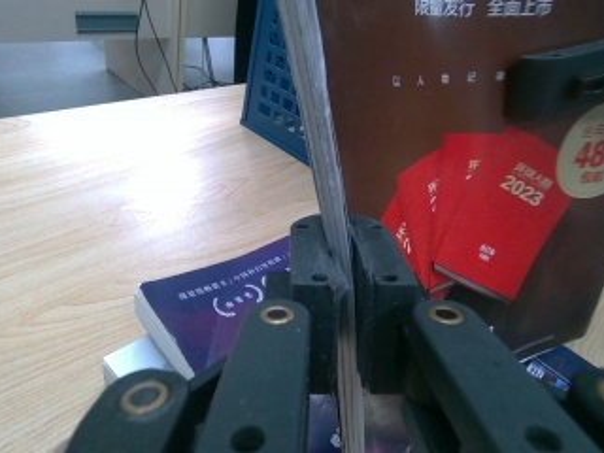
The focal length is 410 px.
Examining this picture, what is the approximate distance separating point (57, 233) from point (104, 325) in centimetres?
8.7

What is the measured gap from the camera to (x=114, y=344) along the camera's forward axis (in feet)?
0.708

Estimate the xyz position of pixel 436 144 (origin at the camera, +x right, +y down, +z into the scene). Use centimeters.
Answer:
(5.4, -3.3, 16.4)

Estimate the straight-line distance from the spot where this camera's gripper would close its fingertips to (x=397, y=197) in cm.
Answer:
6.2

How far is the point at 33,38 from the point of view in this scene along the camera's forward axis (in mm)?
1211

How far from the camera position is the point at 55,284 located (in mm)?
237

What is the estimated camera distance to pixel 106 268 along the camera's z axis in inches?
10.03

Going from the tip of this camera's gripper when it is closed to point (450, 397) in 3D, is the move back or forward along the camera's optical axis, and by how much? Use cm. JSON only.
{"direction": "back", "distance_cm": 5.8}

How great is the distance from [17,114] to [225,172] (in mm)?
1417

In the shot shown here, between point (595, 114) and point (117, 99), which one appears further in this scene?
point (117, 99)

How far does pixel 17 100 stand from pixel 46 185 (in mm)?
1496

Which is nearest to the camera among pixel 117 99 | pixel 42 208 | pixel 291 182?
pixel 42 208

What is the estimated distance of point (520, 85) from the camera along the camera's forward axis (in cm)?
16.5

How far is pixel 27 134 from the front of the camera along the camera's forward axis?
13.87 inches

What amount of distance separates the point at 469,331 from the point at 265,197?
302mm

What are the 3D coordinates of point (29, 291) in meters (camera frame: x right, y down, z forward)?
(-0.156, 0.037, 0.229)

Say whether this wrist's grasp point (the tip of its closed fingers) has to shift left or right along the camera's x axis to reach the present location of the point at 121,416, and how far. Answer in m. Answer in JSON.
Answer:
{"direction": "left", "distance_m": 0.031}

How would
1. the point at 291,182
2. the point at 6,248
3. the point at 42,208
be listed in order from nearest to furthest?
1. the point at 6,248
2. the point at 42,208
3. the point at 291,182

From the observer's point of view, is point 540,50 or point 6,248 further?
point 6,248

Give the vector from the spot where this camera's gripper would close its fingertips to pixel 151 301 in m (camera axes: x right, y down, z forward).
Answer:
(-0.077, 0.027, 0.075)

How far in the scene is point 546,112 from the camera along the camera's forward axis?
167mm

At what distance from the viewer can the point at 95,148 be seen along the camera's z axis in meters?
0.360

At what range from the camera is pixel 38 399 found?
185 millimetres

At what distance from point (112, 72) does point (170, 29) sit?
0.558 meters

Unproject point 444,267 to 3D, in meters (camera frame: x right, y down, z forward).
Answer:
(0.064, 0.018, 0.185)

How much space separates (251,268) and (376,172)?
0.113m

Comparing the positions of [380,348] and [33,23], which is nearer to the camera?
[380,348]
